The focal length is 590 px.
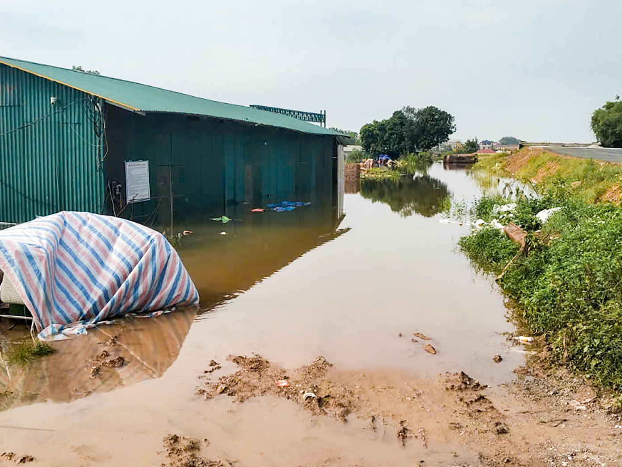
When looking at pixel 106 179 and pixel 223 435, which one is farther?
pixel 106 179

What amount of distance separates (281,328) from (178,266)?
5.67 ft

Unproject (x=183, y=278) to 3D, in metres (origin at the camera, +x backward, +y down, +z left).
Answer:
(-8.59, 0.66, 1.85)

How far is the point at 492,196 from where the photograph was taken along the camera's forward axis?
21.8m

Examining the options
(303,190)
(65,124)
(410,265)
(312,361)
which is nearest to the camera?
(312,361)

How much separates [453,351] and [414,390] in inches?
56.1

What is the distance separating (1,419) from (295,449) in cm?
267

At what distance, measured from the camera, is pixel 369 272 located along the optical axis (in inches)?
456

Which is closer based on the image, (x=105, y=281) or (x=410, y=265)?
(x=105, y=281)

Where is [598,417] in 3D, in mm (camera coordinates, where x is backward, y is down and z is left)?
(-5395, 1685, -2630)

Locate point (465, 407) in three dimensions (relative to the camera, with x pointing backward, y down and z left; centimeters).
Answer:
(-572, 168, -149)

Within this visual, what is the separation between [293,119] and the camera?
3134 centimetres

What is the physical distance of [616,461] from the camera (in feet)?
15.1

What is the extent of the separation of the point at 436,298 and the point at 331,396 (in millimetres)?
4322

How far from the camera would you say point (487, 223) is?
1450 cm

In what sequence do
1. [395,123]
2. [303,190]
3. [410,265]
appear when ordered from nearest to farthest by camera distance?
1. [410,265]
2. [303,190]
3. [395,123]

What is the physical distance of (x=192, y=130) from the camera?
18167 millimetres

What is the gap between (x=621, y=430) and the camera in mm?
5113

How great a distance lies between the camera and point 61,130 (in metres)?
14.5

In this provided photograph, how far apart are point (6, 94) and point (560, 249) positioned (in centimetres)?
1333

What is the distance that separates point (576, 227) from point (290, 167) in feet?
55.7

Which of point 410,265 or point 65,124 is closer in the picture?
point 410,265

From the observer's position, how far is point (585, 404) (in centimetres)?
566
